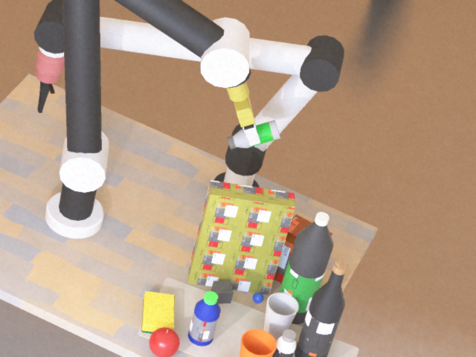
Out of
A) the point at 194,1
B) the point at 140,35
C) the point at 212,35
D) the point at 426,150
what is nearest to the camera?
the point at 212,35

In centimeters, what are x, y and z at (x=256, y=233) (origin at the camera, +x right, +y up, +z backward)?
(4.2, -12.9, -380.3)

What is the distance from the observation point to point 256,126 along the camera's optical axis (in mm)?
3798

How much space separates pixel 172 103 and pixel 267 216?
1.739 m

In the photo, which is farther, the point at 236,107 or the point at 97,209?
the point at 97,209

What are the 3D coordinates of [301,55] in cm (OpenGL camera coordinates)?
(14.9, 28.8, -384.0)

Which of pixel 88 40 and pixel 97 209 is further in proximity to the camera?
pixel 97 209

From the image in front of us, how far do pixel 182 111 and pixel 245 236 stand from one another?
65.86 inches

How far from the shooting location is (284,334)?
12.154 feet

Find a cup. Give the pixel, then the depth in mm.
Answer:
(280,313), 3847 mm

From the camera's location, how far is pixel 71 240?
3941 mm

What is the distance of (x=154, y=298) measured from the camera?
3810mm

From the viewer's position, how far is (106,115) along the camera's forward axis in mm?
4315

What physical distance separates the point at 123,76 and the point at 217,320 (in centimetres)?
192.7

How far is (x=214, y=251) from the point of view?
3842mm

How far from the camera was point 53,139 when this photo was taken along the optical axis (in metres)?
4.203

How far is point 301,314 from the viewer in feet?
12.658

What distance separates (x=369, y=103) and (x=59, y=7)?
6.445ft
